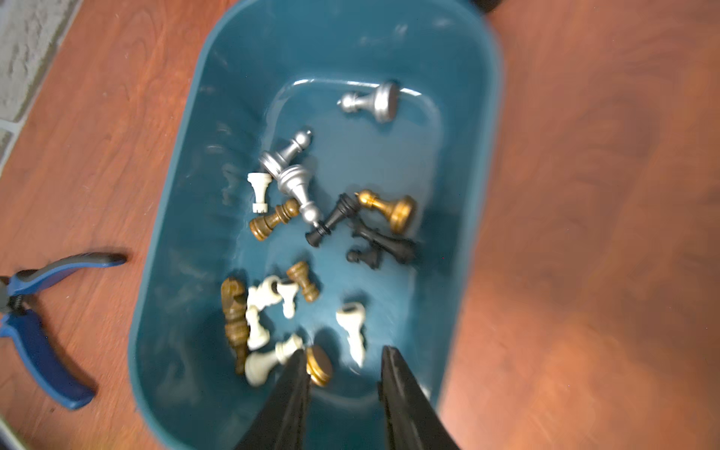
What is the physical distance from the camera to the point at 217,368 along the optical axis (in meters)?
0.18

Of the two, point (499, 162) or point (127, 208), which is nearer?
point (499, 162)

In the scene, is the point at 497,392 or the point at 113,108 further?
the point at 113,108

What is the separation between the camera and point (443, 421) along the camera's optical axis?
0.17 metres

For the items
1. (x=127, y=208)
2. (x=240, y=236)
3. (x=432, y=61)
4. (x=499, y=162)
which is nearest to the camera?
(x=432, y=61)

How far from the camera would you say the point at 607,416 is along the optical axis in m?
0.15

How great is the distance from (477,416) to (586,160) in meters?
0.17

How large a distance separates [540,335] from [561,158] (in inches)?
4.32

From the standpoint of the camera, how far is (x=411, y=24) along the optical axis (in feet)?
0.46

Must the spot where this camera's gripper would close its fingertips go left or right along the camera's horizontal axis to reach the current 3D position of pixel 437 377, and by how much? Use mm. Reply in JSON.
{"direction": "right", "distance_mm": 42}

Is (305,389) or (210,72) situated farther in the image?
(210,72)

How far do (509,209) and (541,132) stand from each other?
5.4 cm

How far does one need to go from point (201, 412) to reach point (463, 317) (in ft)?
0.57

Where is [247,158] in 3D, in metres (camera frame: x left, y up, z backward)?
(0.079, 0.046, -0.197)

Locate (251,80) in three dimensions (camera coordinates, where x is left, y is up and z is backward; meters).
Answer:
(0.069, 0.094, -0.181)

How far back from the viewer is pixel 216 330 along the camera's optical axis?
0.19 meters

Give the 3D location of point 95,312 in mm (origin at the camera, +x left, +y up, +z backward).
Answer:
(219, -74, -219)

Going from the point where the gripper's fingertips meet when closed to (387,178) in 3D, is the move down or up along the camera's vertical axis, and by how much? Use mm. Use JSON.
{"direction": "up", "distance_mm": 80}

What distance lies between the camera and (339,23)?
0.502ft

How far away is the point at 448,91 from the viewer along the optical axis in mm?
163

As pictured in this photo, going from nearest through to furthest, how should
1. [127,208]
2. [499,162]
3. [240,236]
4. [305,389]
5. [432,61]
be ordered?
1. [305,389]
2. [432,61]
3. [499,162]
4. [240,236]
5. [127,208]

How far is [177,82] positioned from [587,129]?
326 mm

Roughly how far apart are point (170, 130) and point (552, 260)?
31.5 centimetres

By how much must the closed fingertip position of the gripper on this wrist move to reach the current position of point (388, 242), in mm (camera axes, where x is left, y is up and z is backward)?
(-26, 38, -73)

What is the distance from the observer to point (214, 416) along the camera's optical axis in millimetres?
159

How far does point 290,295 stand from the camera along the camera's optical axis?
0.596ft

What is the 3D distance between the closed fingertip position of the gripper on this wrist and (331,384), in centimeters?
10.0
